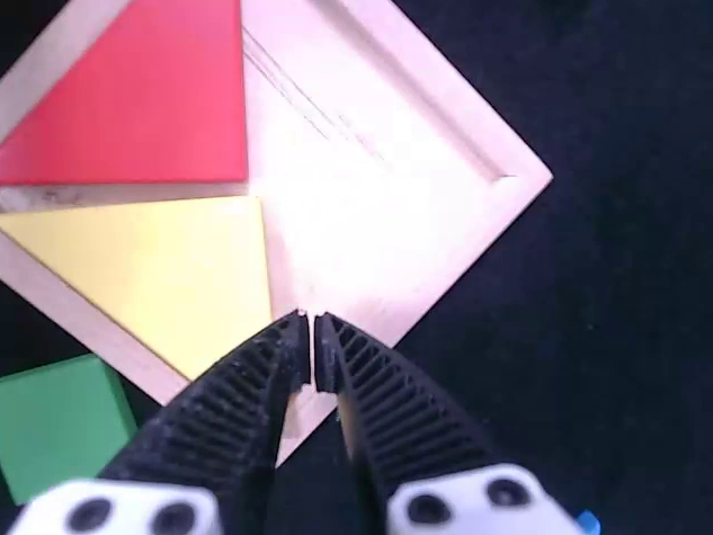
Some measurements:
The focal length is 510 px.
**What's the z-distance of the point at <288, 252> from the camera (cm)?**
That's 14.3 cm.

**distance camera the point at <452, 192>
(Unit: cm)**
I'd say 14.6 cm.

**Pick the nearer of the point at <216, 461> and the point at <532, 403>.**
It's the point at <216, 461>.

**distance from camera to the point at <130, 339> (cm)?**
13.6 cm from the camera.

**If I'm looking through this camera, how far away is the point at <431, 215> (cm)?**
It's 14.6 cm away.

